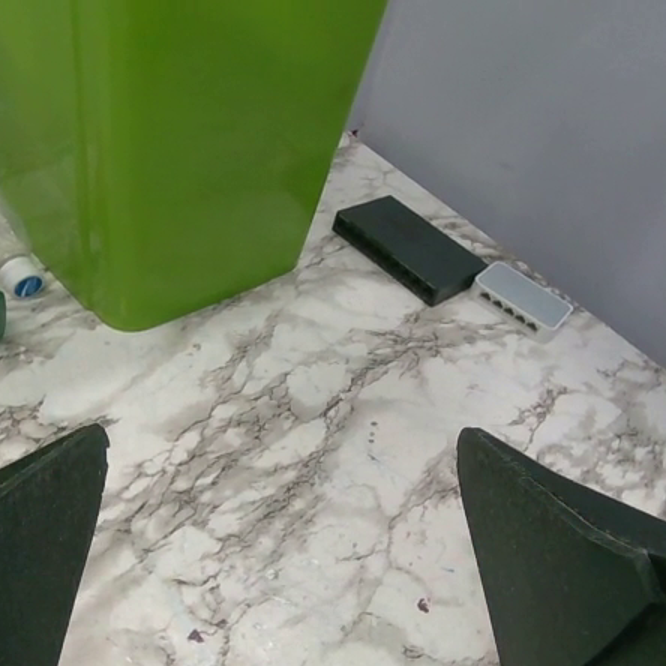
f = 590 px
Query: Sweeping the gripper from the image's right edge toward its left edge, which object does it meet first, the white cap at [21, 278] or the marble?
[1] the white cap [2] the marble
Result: [2] the marble
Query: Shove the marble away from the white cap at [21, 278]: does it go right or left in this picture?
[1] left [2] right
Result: [2] right
